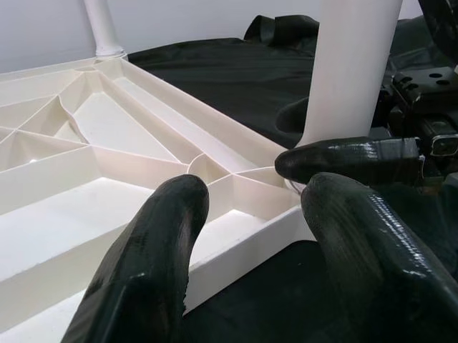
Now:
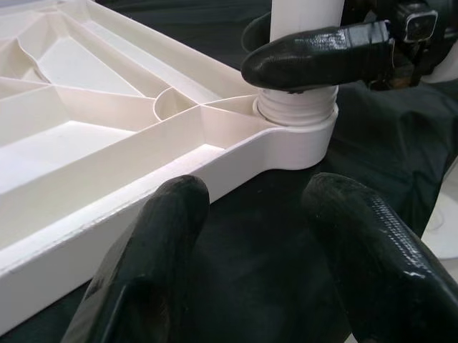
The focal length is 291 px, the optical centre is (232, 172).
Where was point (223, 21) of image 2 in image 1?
[248, 82]
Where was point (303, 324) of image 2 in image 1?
out of view
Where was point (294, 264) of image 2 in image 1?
out of view
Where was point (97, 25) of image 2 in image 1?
[130, 83]
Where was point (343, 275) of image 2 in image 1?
on the gripper
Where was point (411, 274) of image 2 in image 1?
on the gripper
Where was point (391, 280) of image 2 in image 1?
on the gripper
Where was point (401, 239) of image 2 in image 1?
on the gripper
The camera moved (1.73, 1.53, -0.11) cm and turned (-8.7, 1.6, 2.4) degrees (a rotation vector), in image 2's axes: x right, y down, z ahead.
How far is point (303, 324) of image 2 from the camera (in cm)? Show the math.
Match in image 1: out of view, so can't triangulate
Depth ~ 12.4 cm
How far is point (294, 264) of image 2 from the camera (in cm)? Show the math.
Match in image 1: out of view, so can't triangulate
Depth ~ 13.8 cm
